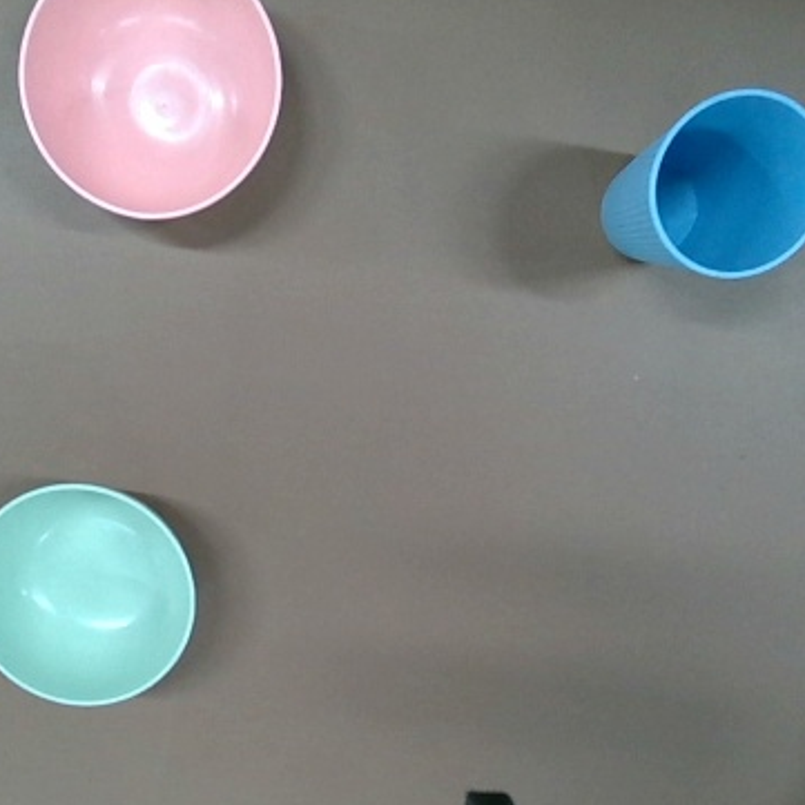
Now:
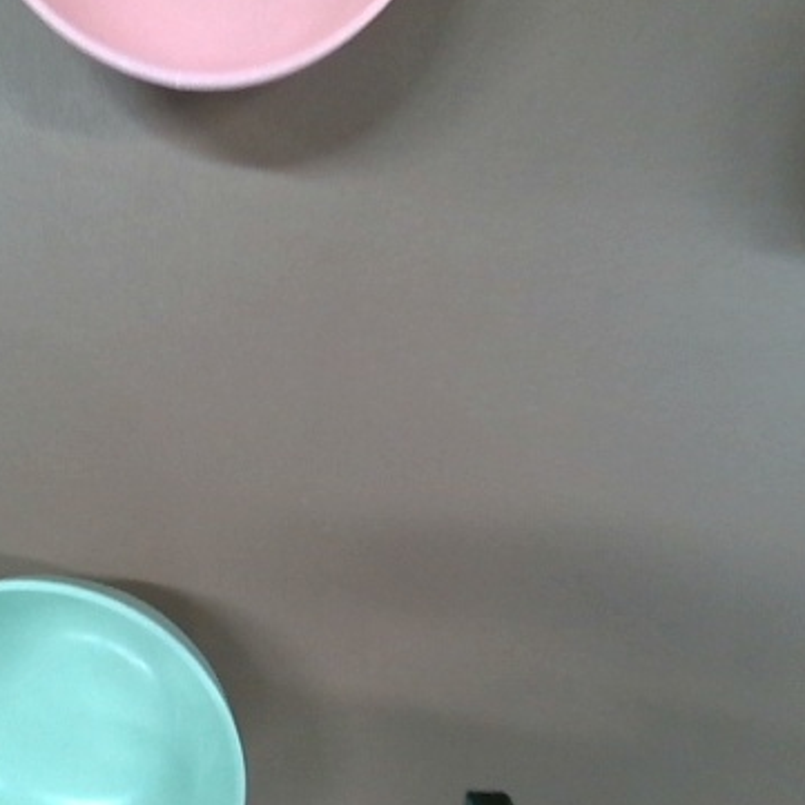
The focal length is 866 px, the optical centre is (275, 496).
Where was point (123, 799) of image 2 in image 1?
[127, 621]
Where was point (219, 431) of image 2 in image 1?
[177, 400]
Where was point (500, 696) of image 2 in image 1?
[351, 553]
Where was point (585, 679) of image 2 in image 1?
[400, 540]
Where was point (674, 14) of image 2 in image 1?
[422, 154]
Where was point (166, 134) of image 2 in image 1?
[139, 231]
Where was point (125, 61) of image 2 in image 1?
[114, 207]
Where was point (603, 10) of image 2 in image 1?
[382, 153]
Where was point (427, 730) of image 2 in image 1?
[309, 575]
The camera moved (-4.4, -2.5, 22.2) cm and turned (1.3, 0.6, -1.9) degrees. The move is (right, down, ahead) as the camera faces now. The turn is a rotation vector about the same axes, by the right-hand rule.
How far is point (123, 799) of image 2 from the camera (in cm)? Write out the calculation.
Same point in image 1: (127, 621)
Lens distortion: small
With the camera's turn undone = (127, 621) rotated by (-1.3, -0.6, 1.9) degrees = (113, 636)
Disparity in y = 636 - 799 = -163 px
Pixels from centre = 636 - 496 = 140 px
Depth = (focal length × move down - pixels from centre × move ahead) / disparity = (866 × (-2.5) - 140 × 22.2) / (-163) = (-2165 - 3108) / (-163) = -5273 / (-163) = 32.3 cm
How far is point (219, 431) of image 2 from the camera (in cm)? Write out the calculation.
Same point in image 1: (177, 400)
Lens distortion: small
With the camera's turn undone = (177, 400) rotated by (-1.3, -0.6, 1.9) degrees = (171, 416)
Disparity in x = 171 - 219 = -48 px
Pixels from centre = 171 - 275 = -104 px
Depth = (focal length × move right - pixels from centre × move ahead) / disparity = (866 × (-4.4) - (-104) × 22.2) / (-48) = (-3810.4 - (-2308.8)) / (-48) = -1501.6 / (-48) = 31.3 cm
